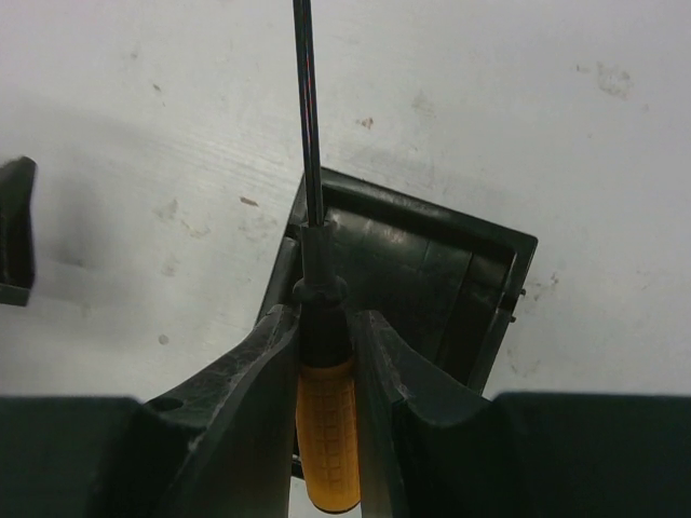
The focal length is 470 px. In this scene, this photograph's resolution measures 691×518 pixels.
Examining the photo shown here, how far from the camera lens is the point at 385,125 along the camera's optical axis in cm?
30.1

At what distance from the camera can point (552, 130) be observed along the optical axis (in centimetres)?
29.9

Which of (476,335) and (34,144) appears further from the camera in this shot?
(34,144)

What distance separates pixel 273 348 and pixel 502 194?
238mm

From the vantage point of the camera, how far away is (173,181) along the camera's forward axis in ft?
1.006

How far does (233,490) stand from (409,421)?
0.081 feet

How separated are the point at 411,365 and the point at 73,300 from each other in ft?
0.969

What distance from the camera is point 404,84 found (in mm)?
299

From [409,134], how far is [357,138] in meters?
0.033

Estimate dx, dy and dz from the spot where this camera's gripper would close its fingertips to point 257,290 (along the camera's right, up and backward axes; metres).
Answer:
(-0.052, -0.003, -0.160)

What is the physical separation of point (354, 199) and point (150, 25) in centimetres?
19.2

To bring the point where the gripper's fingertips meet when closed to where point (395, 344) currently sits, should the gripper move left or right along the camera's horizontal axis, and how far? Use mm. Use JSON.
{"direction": "right", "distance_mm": 18}

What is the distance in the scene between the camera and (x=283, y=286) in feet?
0.768

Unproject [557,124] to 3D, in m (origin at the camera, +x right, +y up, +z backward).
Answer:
(0.135, 0.085, -0.298)

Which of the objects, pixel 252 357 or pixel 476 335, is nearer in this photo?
pixel 252 357

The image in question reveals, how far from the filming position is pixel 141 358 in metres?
0.314

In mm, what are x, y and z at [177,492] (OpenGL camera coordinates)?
(-17, -24, -48)

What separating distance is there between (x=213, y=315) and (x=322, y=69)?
0.176m

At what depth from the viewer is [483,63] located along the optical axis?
11.71 inches

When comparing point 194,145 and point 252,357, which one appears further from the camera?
point 194,145

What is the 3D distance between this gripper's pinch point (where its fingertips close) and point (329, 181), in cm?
9.5

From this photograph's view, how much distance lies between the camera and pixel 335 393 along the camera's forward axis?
0.453ft

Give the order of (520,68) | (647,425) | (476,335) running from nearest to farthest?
1. (647,425)
2. (476,335)
3. (520,68)

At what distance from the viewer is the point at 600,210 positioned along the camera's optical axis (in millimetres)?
301

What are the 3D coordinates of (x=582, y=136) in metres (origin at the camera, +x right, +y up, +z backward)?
(0.150, 0.078, -0.298)

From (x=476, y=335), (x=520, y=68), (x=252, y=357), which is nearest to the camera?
(x=252, y=357)

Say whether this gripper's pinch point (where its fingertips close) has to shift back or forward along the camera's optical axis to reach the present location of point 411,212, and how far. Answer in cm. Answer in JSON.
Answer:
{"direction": "forward", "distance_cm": 7.9}
